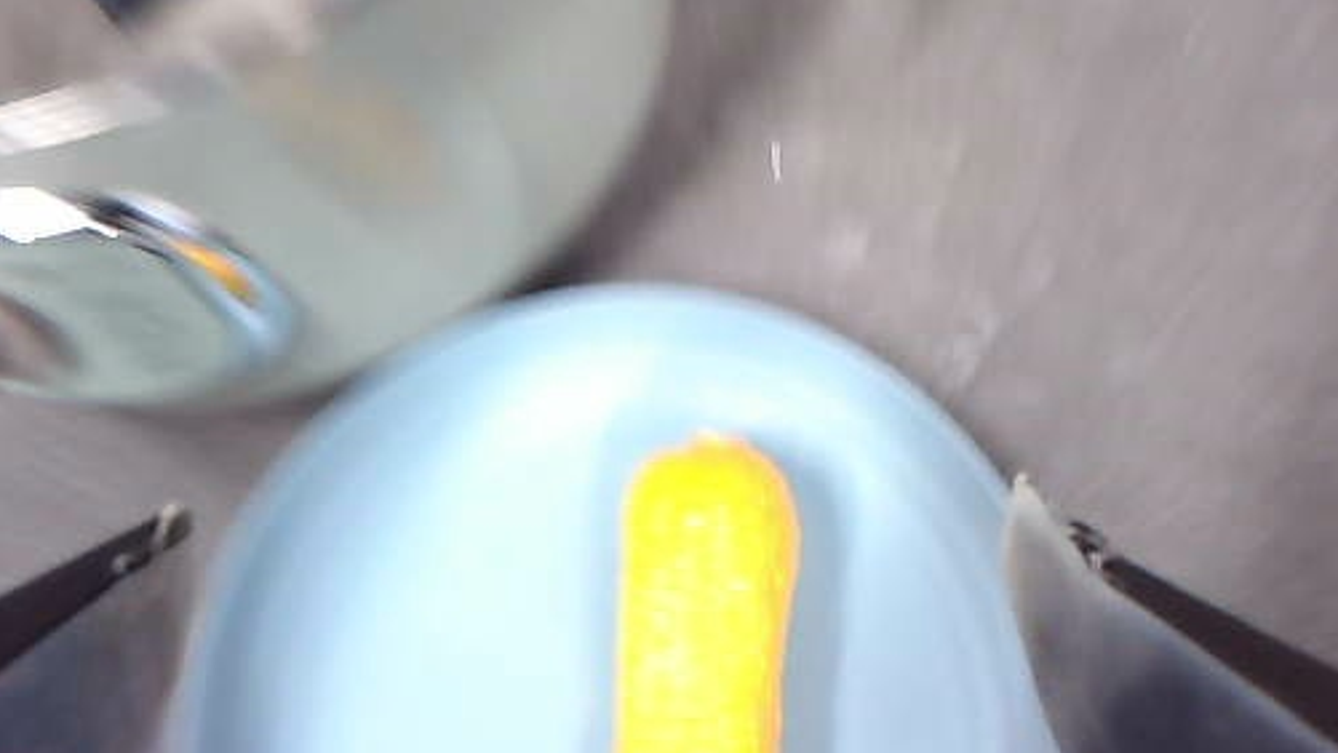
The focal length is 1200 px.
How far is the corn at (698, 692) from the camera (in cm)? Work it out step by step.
Actual span ≈ 3.5 cm
Edges: (619, 688), (781, 698)
Span in pixels = √((781 - 619)² + (698 - 688)²) = 162 px
Distance = focal length · actual span / span in pixels = 1200 · 3.5 / 162 = 25.9 cm
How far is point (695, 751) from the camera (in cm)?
24.6
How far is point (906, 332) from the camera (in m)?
0.321
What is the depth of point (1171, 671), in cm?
10.2
